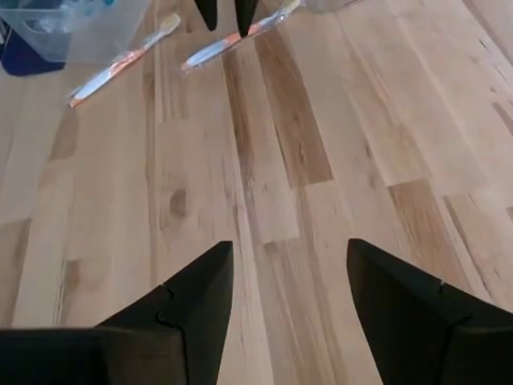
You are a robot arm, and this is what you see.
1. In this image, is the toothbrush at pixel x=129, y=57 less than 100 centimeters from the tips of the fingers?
yes
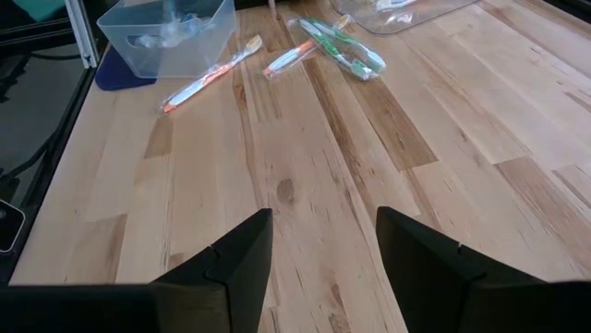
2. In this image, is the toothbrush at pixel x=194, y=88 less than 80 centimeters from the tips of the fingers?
yes
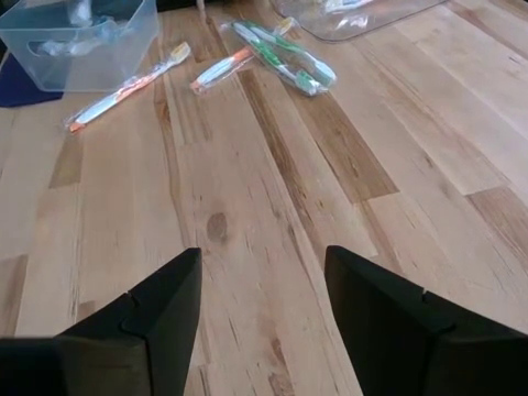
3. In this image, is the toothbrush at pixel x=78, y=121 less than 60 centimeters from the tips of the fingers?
yes
